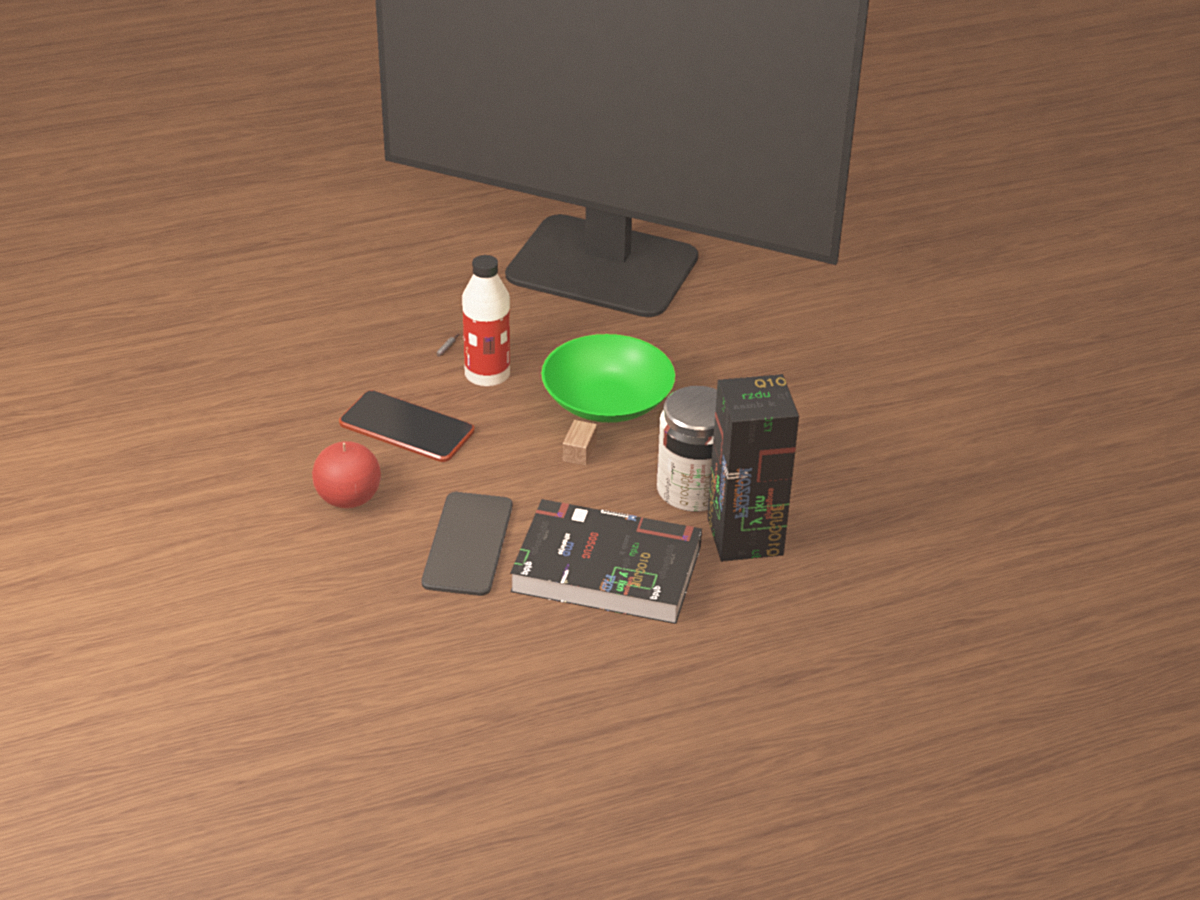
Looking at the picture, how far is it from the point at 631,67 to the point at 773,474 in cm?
58.3

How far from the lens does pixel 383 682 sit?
6.316 feet

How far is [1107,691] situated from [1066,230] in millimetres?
855

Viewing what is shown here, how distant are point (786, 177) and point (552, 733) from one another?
2.589ft

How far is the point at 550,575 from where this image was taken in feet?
6.59

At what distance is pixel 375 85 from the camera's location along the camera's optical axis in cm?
285.3

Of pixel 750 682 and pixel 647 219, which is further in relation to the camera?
pixel 647 219

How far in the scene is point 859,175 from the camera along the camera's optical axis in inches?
105.71

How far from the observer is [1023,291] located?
247.5 centimetres

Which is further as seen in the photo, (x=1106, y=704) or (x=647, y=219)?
(x=647, y=219)

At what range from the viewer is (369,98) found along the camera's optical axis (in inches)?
111.14

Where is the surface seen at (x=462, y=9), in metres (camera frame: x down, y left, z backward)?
(-0.536, 0.167, -2.335)

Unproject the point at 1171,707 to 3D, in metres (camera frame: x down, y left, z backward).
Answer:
(0.258, -0.572, -1.920)

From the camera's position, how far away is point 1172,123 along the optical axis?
2.81 metres

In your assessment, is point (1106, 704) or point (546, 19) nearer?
point (1106, 704)

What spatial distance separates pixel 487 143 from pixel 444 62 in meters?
0.12

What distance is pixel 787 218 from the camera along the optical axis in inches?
92.12
